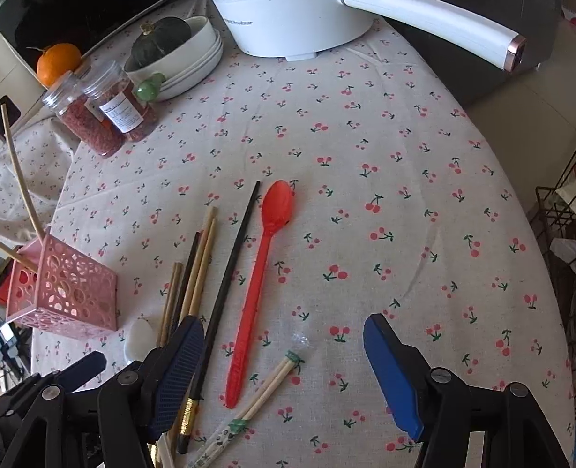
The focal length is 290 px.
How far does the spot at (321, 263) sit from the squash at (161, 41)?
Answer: 376 mm.
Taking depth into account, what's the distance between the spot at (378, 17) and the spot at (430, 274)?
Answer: 418 mm.
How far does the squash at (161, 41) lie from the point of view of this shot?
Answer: 317 mm.
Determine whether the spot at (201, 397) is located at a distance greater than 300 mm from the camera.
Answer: No.
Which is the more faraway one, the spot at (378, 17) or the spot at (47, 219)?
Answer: The spot at (47, 219).
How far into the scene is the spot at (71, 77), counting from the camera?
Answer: 255 mm.
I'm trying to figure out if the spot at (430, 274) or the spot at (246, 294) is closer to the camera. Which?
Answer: The spot at (430, 274).
